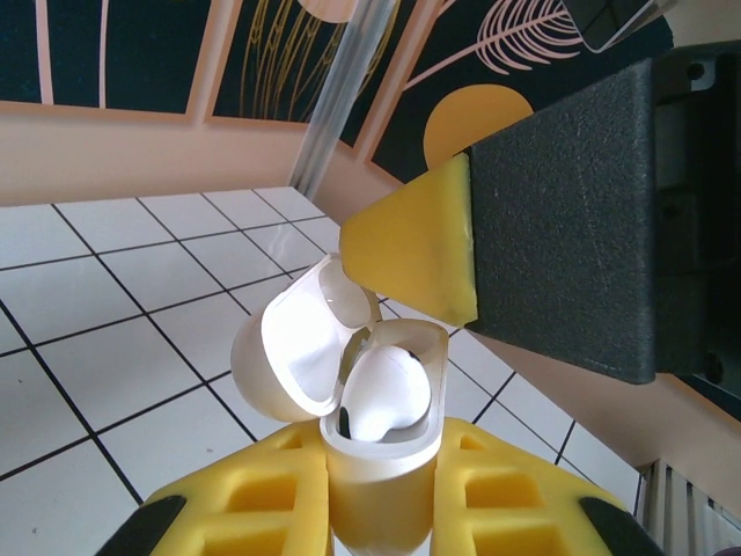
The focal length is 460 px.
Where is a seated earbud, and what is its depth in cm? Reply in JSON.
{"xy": [387, 393], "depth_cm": 7.7}
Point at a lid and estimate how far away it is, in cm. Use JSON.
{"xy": [290, 358], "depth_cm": 8.1}
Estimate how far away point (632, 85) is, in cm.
7.6
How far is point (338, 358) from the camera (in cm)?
9.4
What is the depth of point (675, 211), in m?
0.09
